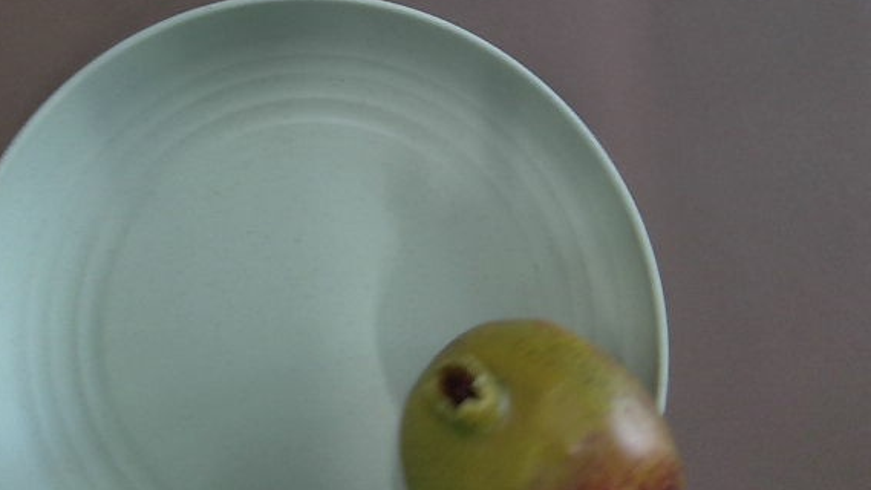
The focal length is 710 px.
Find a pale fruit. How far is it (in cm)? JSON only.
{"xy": [525, 423], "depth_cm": 18.6}
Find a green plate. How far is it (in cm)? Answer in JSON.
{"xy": [230, 241], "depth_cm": 24.8}
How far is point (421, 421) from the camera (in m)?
0.205
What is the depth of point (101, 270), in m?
0.244
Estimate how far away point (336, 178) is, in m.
0.250
